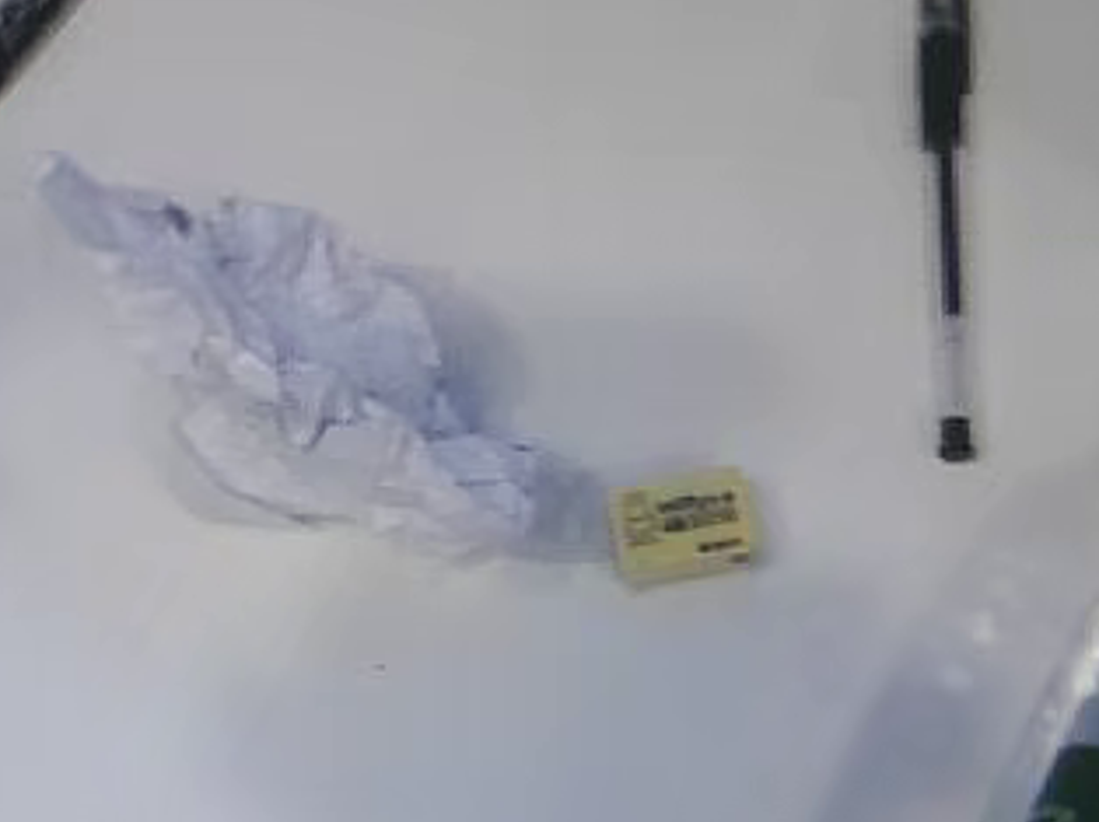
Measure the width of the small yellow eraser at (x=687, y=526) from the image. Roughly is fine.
To grasp the small yellow eraser at (x=687, y=526), the gripper must open about 0.02 m.
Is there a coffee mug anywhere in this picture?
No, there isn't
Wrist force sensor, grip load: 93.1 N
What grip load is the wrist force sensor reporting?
The wrist force sensor reports a grip load of 93.1 N.
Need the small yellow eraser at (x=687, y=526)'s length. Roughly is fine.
The longest visible dimension of the small yellow eraser at (x=687, y=526) is 0.03 m.
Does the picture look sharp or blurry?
Rather blurry
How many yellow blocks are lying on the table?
One
